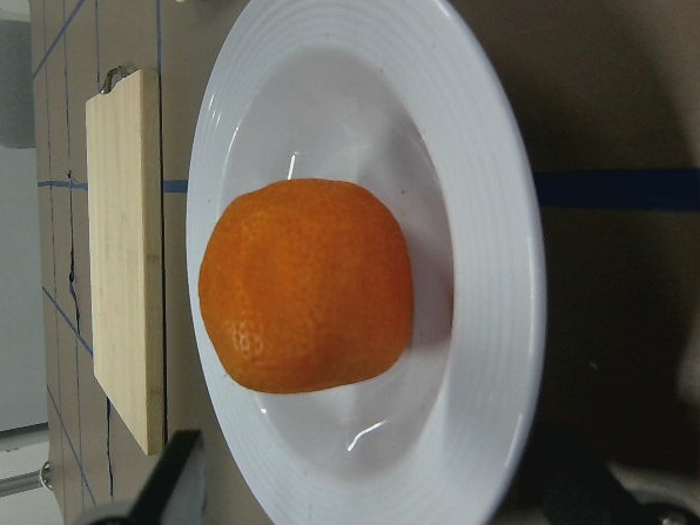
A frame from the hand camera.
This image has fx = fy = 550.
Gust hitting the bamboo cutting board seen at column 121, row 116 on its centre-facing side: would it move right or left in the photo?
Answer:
left
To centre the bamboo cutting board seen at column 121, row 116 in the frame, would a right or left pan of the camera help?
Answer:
left
